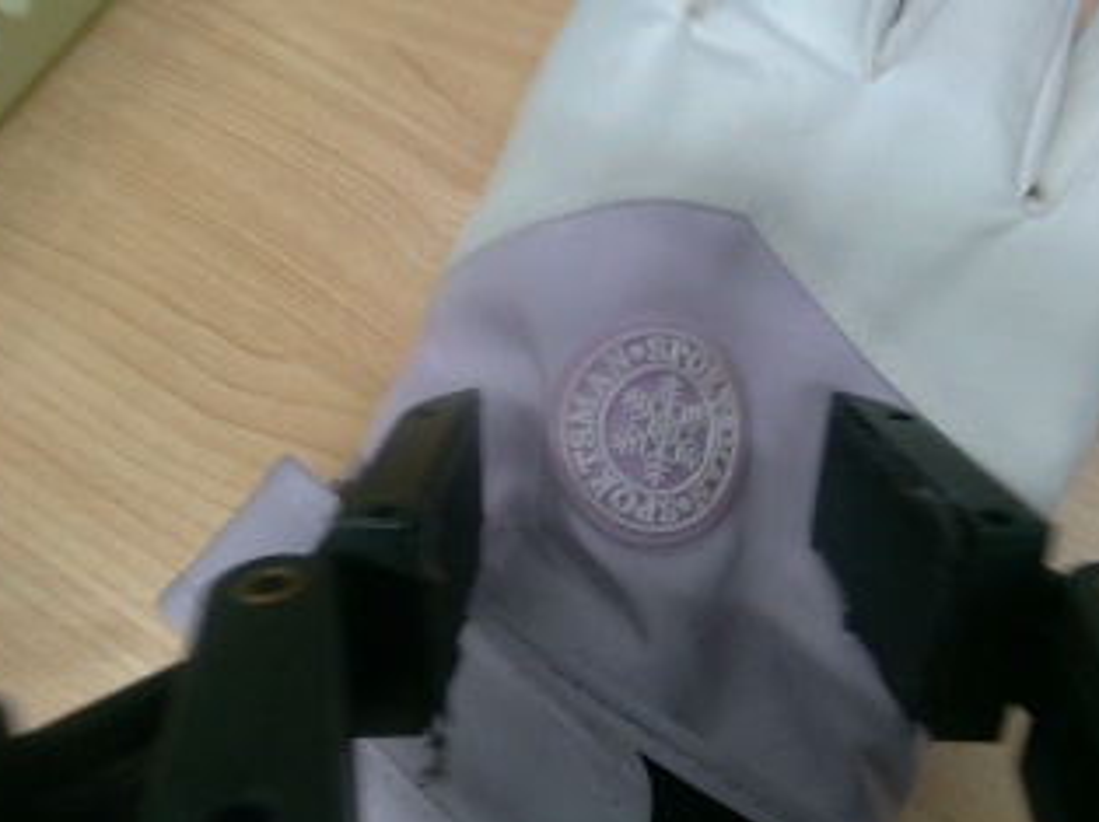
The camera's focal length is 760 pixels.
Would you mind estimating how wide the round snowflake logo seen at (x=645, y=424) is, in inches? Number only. 1.1
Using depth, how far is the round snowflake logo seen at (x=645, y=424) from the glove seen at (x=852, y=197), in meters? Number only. 0.054
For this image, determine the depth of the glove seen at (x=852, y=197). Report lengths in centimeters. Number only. 12.5
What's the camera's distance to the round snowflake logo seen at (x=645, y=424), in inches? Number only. 4.3
